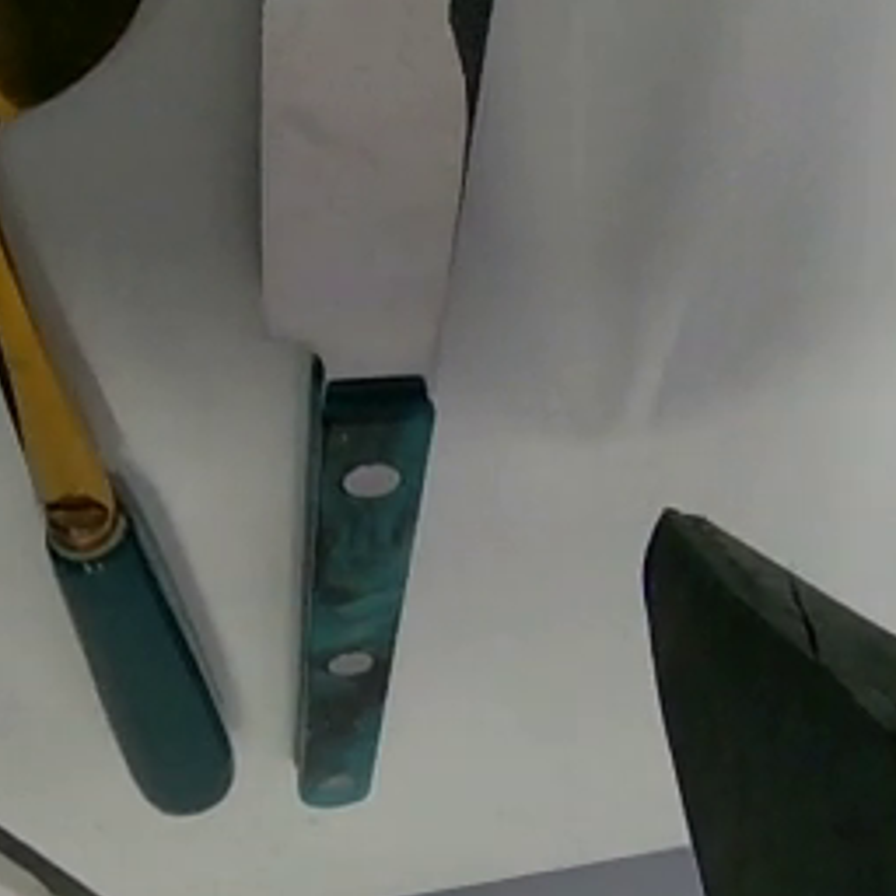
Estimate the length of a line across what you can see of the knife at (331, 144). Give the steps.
Physical span ~ 1.7 cm
Edge pixels: (260, 134), (464, 164)
Apparent span = sqrt((464 - 260)**2 + (164 - 134)**2) = 206 px
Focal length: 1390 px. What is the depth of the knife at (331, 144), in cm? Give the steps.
Depth = focal length * physical span / apparent span = 1390 * 1.7 / 206 = 11.5 cm
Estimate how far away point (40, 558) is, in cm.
16.7
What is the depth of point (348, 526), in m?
0.154
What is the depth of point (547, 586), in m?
0.185
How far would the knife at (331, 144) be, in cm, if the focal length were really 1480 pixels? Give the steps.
Depth = focal length * physical span / apparent span = 1480 * 1.7 / 206 = 12.2 cm
